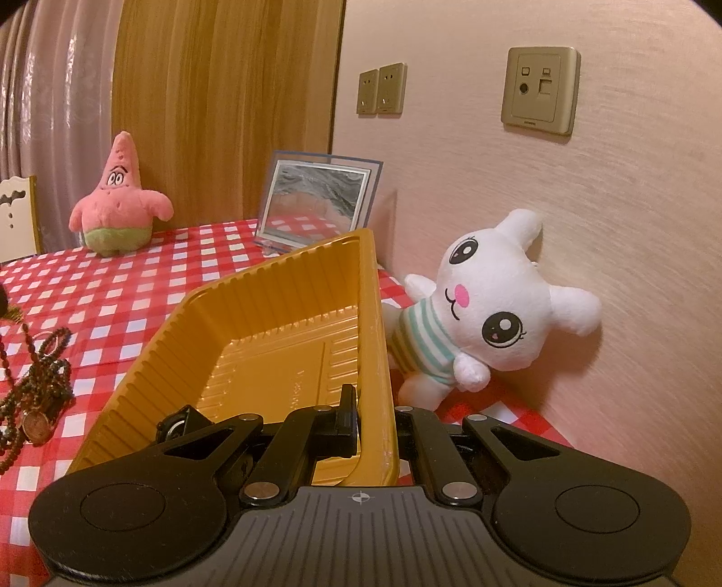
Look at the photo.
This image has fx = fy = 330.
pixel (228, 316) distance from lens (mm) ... 304
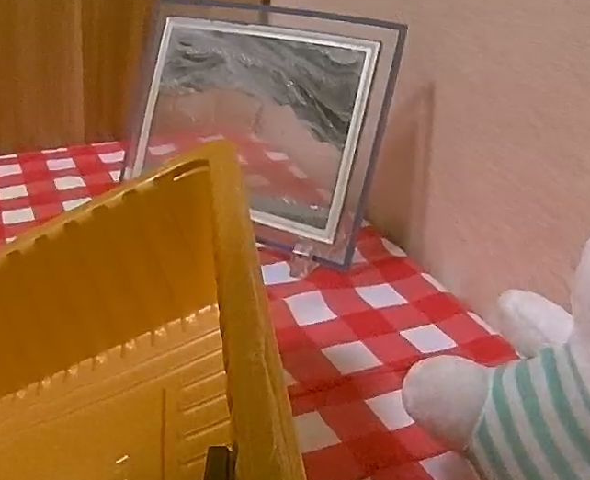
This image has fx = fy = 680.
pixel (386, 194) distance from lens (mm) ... 561
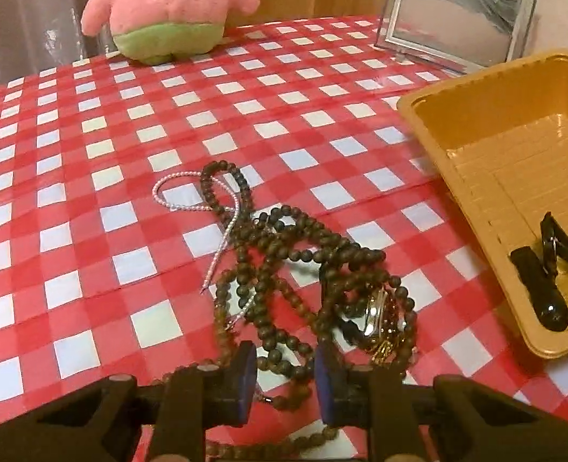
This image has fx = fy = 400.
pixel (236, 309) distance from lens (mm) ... 248
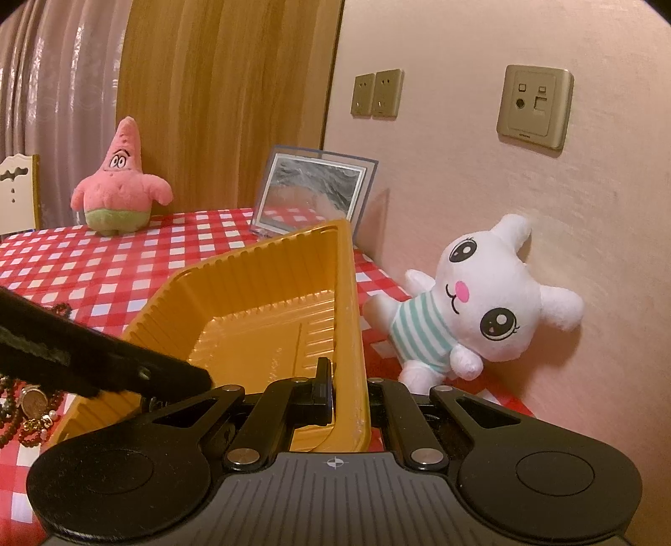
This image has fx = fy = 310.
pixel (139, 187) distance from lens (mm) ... 512
